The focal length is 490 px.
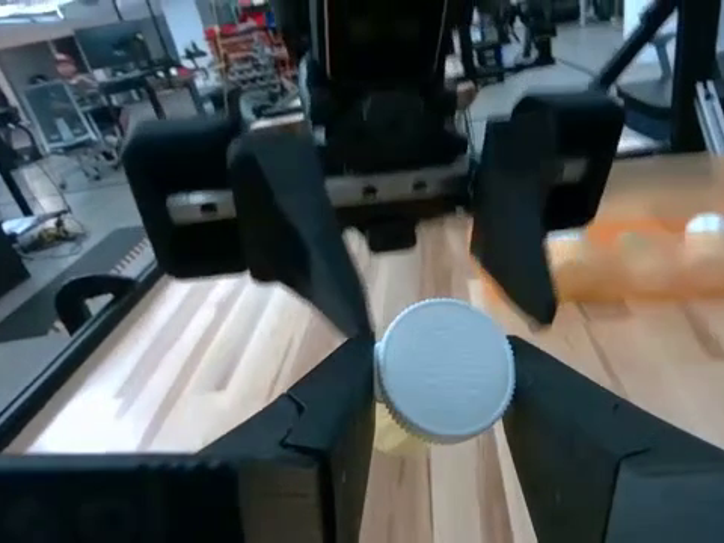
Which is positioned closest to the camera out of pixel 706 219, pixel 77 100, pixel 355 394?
pixel 355 394

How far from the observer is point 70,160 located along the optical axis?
4937 millimetres

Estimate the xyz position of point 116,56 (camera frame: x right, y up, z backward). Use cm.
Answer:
(-232.8, 205.3, -483.2)

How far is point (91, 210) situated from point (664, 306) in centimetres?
497.2

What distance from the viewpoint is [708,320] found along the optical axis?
368mm

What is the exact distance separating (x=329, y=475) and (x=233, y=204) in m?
0.142

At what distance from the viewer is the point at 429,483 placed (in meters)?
0.304

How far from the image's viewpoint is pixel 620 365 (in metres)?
0.349

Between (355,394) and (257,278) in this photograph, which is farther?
(257,278)

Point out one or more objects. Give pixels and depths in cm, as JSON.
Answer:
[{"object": "held bottle", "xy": [439, 370], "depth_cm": 9.1}]

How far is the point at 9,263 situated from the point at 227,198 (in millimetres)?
3796

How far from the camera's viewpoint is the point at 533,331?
40.9cm

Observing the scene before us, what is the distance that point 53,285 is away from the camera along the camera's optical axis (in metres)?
3.192

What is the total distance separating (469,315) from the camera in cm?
9.6

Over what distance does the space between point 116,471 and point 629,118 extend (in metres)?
2.399

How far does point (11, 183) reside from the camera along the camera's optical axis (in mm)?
4004

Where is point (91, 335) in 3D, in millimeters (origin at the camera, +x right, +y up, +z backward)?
(-296, -71, -557)

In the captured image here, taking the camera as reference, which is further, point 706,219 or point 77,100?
point 77,100
